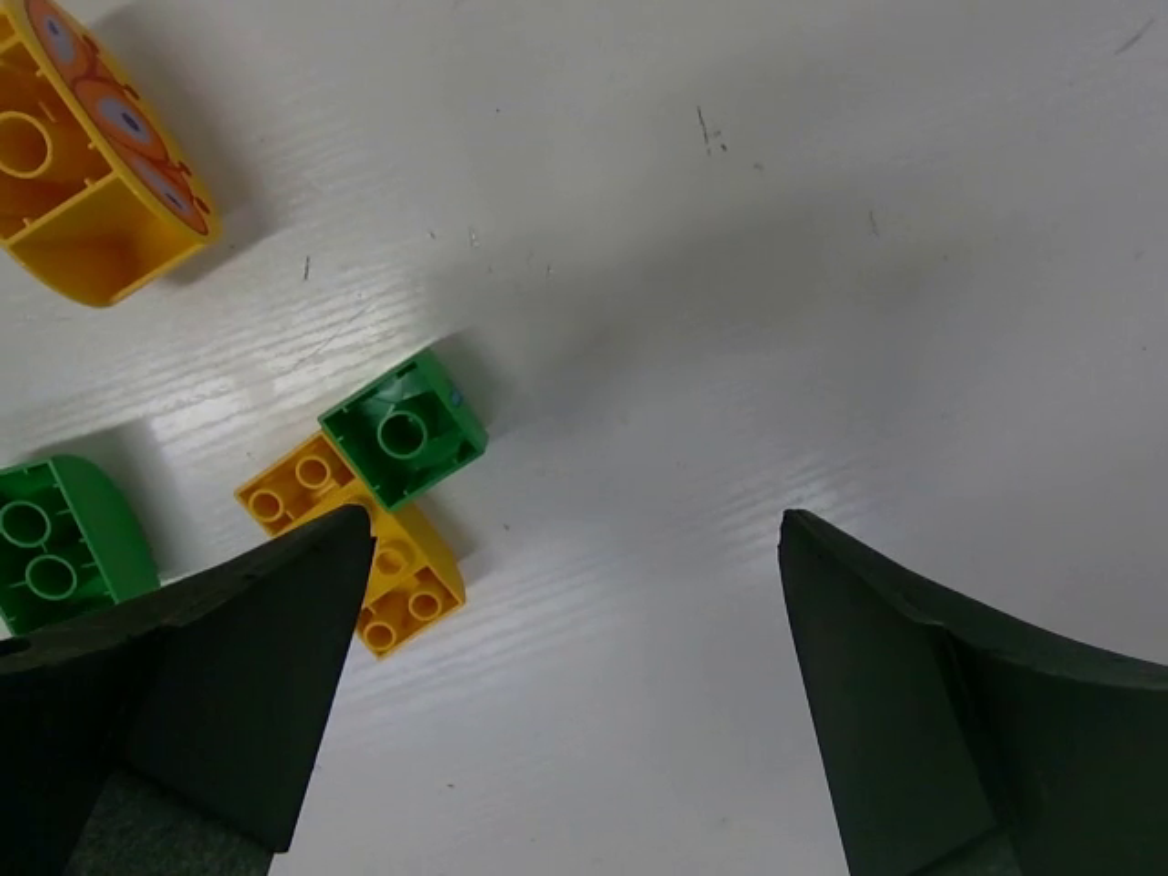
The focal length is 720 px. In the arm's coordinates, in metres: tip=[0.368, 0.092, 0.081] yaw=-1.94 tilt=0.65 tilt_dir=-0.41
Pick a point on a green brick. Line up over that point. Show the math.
Green brick: pixel (407, 429)
Spot straight below the gripper: (575, 448)
Gap right in the picture ≈ -0.045 m
Gap up in the picture ≈ 0.011 m
Picture right, in the arm's axes = (cos(yaw), sin(yaw)) = (cos(-1.94), sin(-1.94)) = (-0.361, -0.933)
Picture up, in the arm's axes = (-sin(yaw), cos(yaw)) = (0.933, -0.361)
Move = gap right × picture right + gap up × picture up = -0.045 × (-0.361, -0.933) + 0.011 × (0.933, -0.361) = (0.027, 0.038) m
Target = tip + move = (0.368, 0.092) + (0.027, 0.038) = (0.395, 0.130) m
Distance to move = √(0.027² + 0.038²) = 0.047 m
Already lined up (within 0.02 m)? 0.047 ≥ 0.02, so no
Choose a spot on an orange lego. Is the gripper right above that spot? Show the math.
Orange lego: pixel (103, 201)
Spot straight below the gripper: (575, 448)
Gap right in the picture ≈ -0.103 m
Gap up in the picture ≈ 0.067 m
Picture right, in the arm's axes = (cos(yaw), sin(yaw)) = (cos(-1.94), sin(-1.94)) = (-0.361, -0.933)
Picture up, in the arm's axes = (-sin(yaw), cos(yaw)) = (0.933, -0.361)
Move = gap right × picture right + gap up × picture up = -0.103 × (-0.361, -0.933) + 0.067 × (0.933, -0.361) = (0.100, 0.072) m
Target = tip + move = (0.368, 0.092) + (0.100, 0.072) = (0.468, 0.164) m
Distance to move = √(0.100² + 0.072²) = 0.123 m
Lined up (within 0.02 m)? 0.123 ≥ 0.02, so no
